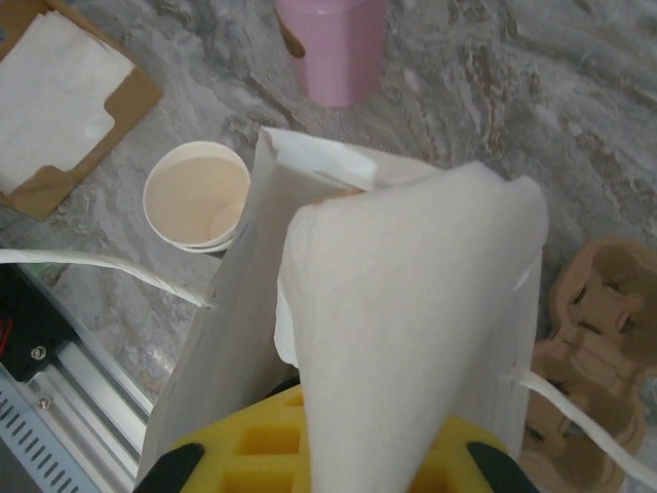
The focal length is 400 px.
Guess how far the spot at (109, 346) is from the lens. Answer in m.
0.418 meters
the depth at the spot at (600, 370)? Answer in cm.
31.9 centimeters
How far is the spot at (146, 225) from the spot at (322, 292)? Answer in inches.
17.3 inches
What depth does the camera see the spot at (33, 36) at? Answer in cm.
50.4 centimeters
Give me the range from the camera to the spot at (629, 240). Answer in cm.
34.3 centimeters
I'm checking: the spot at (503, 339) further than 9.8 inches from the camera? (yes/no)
no
